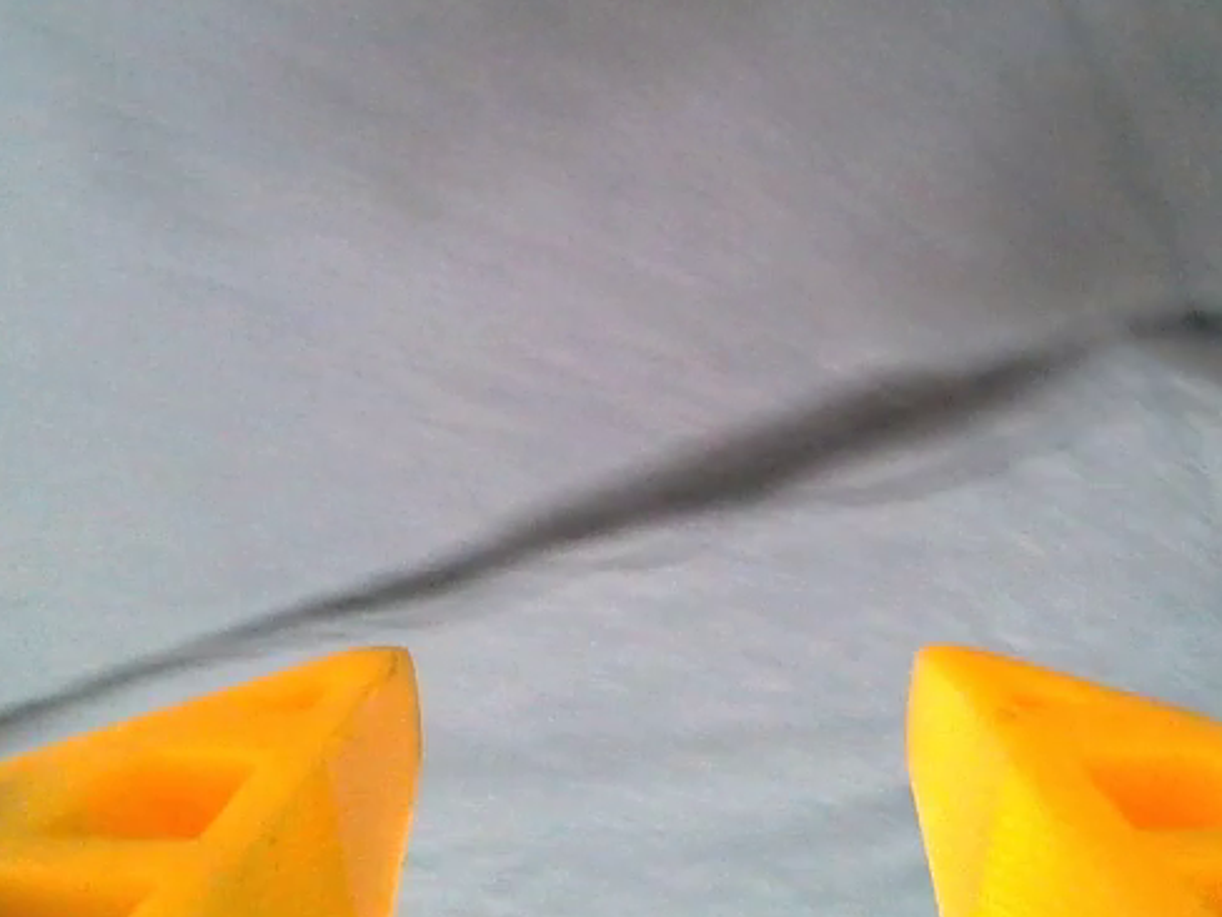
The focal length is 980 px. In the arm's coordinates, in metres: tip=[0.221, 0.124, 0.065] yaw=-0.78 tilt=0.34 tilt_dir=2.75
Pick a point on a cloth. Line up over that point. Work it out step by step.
Cloth: pixel (599, 231)
Spot straight below the gripper: (780, 381)
Gap right in the picture ~ -0.025 m
Gap up in the picture ~ 0.019 m
Picture right, in the arm's axes = (cos(yaw), sin(yaw)) = (cos(-0.78), sin(-0.78)) = (0.711, -0.703)
Picture up, in the arm's axes = (-sin(yaw), cos(yaw)) = (0.703, 0.711)
Move = gap right * picture right + gap up * picture up = -0.025 * (0.711, -0.703) + 0.019 * (0.703, 0.711) = (-0.004, 0.031) m
New position = tip + move = (0.221, 0.124) + (-0.004, 0.031) = (0.217, 0.155) m
Length of the move = sqrt((-0.004)**2 + 0.031**2) = 0.031 m
Lined up before moving (within 0.02 m)? 0.031 >= 0.02, so no
